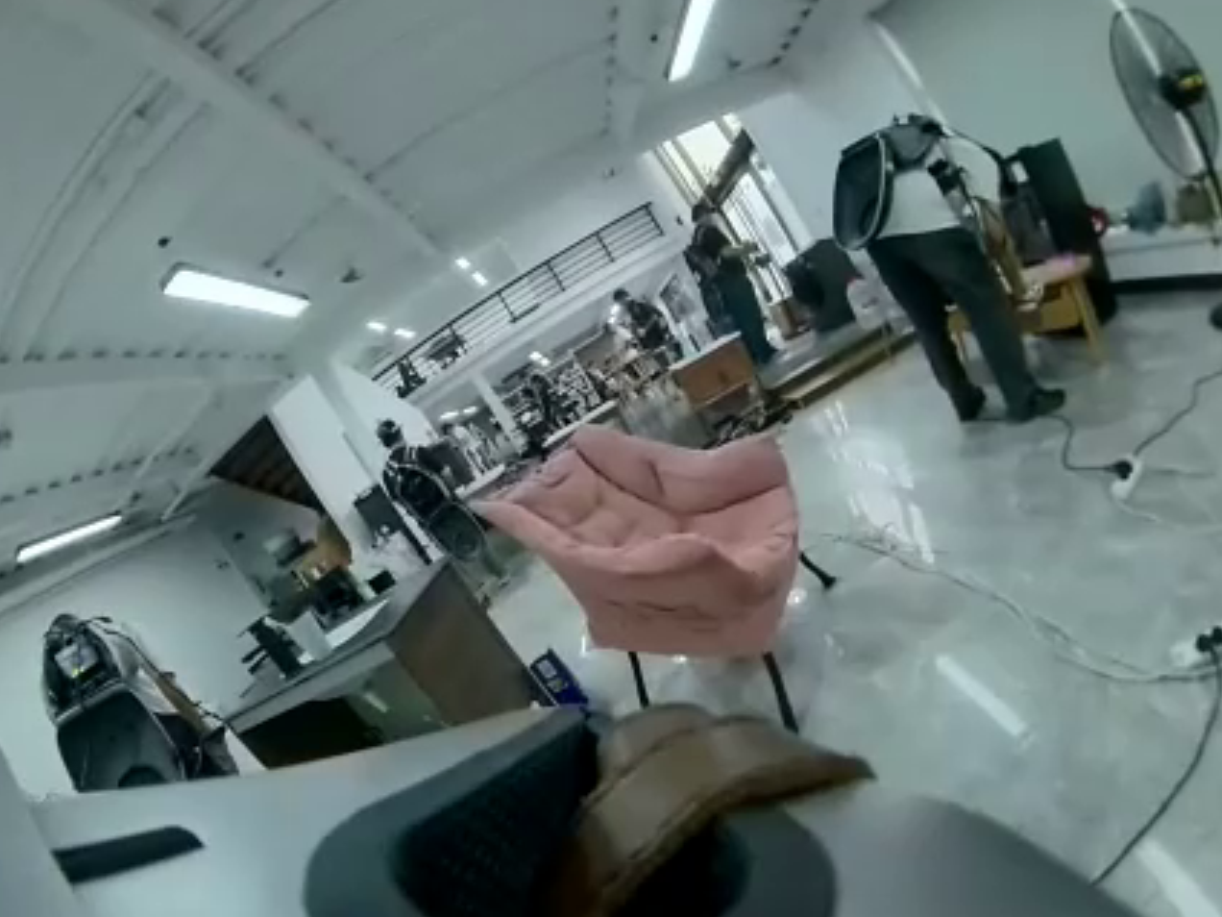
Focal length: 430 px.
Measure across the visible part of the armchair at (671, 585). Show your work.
Physical span ≈ 68.3 cm
Endpoints: (603, 644), (788, 487)
Apparent span = √((788 - 603)² + (644 - 487)²) = 243 px
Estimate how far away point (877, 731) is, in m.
0.815
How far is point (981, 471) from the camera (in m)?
1.312
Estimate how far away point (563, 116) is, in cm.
256.2
